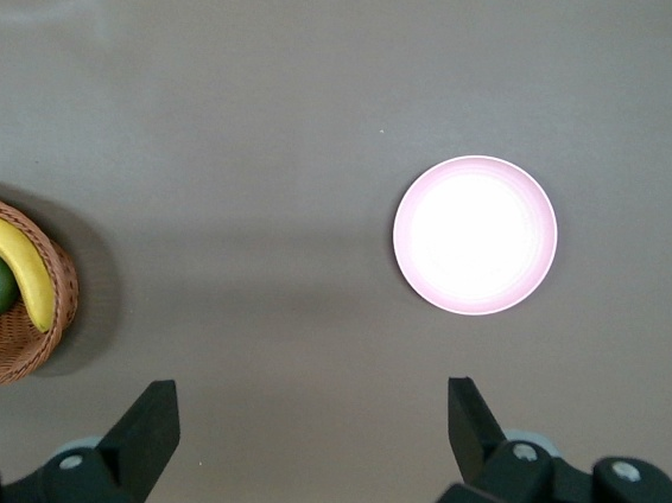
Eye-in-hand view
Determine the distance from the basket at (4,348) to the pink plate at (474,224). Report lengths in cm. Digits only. 66.5
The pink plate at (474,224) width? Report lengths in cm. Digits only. 19.9
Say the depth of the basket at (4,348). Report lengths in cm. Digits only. 63.6
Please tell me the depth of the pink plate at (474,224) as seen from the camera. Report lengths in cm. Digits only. 58.0
